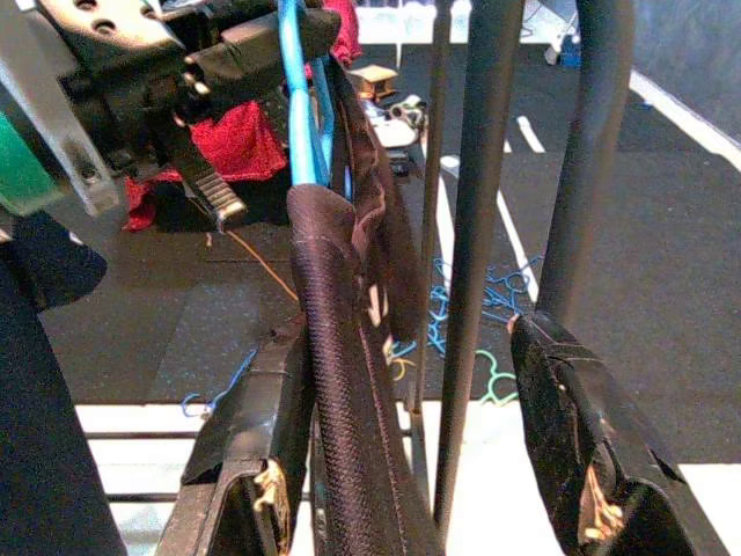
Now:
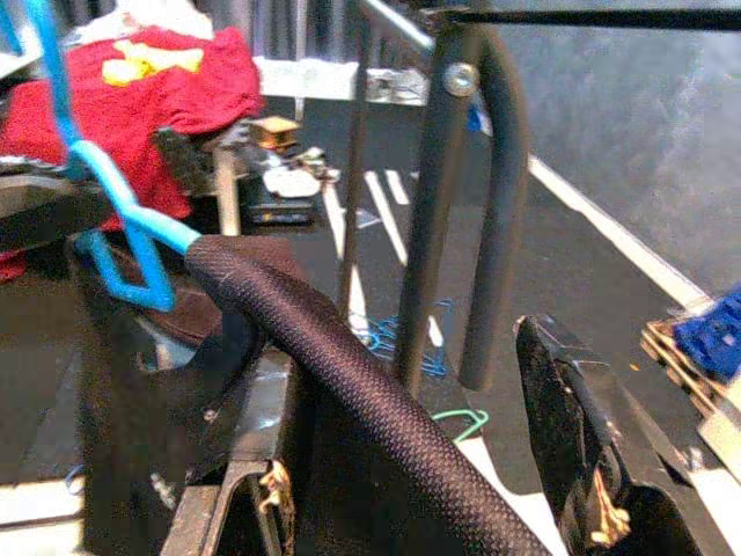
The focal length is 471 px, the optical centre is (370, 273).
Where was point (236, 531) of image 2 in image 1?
on the gripper
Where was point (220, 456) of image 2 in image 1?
on the gripper
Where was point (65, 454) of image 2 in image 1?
[182, 382]
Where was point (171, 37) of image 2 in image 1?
out of view
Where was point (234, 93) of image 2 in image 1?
hidden
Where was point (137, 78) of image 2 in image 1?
hidden
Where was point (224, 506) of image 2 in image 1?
on the gripper
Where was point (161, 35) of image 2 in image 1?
out of view
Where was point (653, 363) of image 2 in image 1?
out of view
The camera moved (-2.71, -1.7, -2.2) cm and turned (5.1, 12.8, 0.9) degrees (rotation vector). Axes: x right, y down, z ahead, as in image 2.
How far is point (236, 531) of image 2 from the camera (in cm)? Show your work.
Match in image 1: it moves with the camera, so can't triangulate
Depth by eye ≈ 6.1 cm
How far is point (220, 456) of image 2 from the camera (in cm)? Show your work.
Match in image 1: it moves with the camera, so can't triangulate
Depth by eye ≈ 6.5 cm
